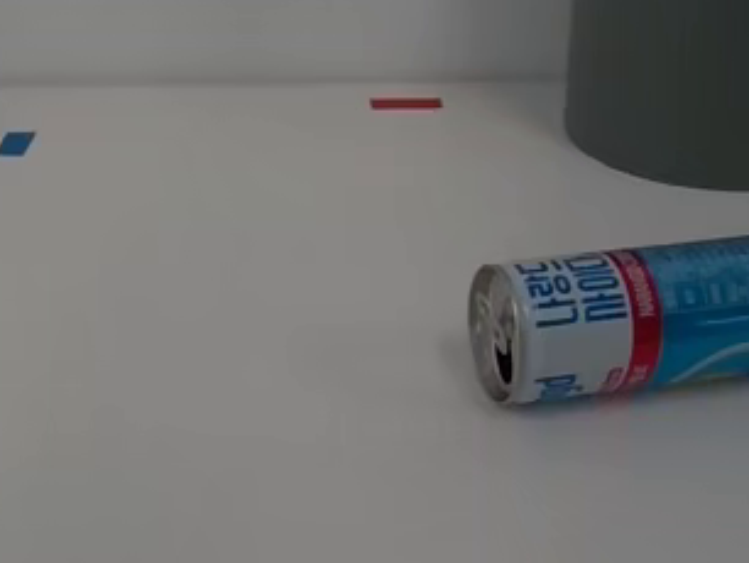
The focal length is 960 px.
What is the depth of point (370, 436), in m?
0.35
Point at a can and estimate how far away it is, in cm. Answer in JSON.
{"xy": [664, 319], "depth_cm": 33.8}
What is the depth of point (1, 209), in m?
0.51
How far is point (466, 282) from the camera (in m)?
0.44
